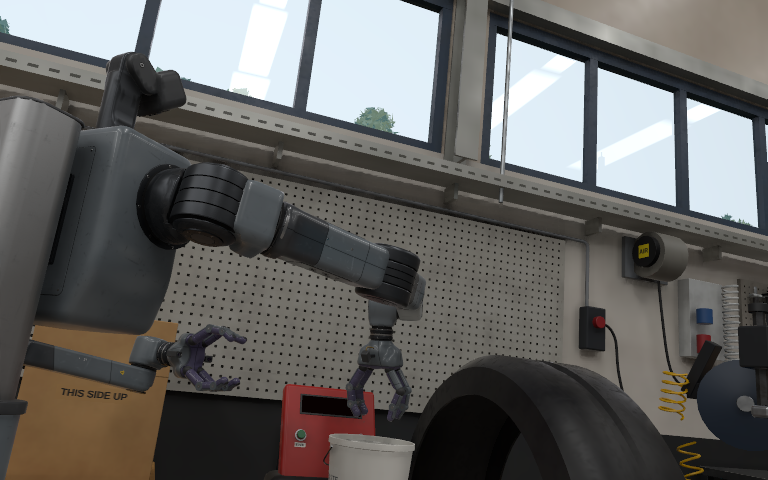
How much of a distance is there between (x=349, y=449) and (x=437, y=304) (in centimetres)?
142.1

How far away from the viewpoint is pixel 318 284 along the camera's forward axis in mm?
2542

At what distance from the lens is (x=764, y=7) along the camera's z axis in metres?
4.12

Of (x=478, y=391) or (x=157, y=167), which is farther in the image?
(x=478, y=391)

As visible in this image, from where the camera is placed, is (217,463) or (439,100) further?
(439,100)

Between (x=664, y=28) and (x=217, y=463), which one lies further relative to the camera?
(x=664, y=28)

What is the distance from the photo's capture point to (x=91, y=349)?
1695mm

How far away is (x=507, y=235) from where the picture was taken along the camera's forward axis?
2.94 metres

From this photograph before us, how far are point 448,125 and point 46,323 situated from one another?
234.0 cm

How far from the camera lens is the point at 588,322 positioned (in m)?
2.96

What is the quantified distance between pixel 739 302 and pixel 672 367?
67.5cm

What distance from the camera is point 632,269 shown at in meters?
3.18

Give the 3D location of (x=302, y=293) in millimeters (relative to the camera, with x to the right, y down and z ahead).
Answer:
(-350, 230, 2509)

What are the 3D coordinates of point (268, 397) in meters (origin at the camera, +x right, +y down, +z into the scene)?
(-0.470, 0.640, 2.374)

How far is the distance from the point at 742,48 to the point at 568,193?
6.906ft

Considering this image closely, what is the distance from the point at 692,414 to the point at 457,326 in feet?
4.93

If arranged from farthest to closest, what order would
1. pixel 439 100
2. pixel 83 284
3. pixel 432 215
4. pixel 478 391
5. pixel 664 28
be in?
pixel 664 28 → pixel 439 100 → pixel 432 215 → pixel 478 391 → pixel 83 284

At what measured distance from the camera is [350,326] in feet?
8.39

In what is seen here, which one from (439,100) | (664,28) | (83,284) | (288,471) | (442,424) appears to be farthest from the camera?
(664,28)

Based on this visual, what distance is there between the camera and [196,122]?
241.1 cm

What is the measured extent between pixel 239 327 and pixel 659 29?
3148mm

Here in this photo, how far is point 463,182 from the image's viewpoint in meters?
2.78

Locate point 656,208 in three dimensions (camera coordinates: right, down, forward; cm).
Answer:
(157.4, -18.2, 337.4)
